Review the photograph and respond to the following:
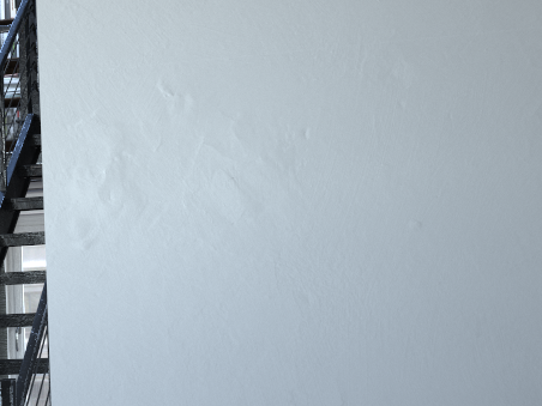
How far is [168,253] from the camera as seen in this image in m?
2.71

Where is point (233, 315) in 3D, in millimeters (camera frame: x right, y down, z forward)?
(-96, 280, 2679)

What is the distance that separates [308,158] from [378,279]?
13.4 inches

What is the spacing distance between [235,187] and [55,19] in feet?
2.19

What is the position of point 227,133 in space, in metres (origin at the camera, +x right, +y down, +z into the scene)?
(-0.11, -0.18, 2.71)

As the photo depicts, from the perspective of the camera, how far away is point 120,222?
2.72m

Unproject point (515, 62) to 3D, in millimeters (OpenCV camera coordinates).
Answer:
(588, -343, 2652)

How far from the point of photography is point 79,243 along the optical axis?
2.73 metres

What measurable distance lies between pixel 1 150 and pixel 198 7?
238 cm

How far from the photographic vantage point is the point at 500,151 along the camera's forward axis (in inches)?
104

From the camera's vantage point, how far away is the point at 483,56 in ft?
8.73

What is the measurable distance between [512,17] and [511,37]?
0.05m

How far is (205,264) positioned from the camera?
2.69 meters

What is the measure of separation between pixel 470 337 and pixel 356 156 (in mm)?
507

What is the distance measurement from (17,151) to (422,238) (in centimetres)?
293

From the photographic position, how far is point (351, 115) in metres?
2.68

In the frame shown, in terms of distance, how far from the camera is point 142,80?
9.00 feet

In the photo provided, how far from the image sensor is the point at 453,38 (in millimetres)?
2670
